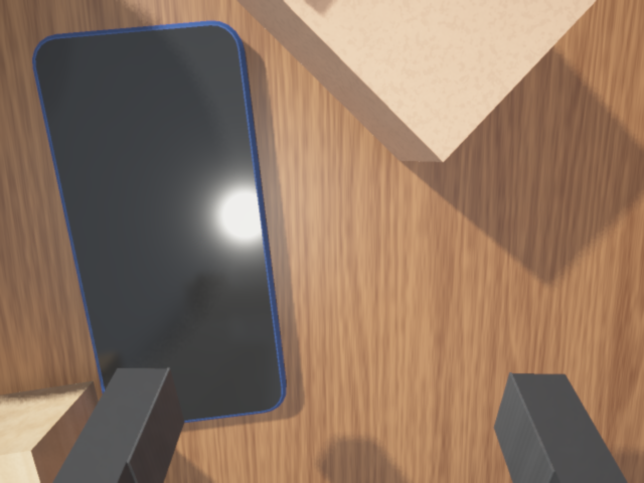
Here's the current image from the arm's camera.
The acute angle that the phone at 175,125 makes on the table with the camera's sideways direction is 84 deg.
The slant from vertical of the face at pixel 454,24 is 90 deg.
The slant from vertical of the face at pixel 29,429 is 0 deg.
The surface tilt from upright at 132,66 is 90 deg.
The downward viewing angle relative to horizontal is 79 deg.
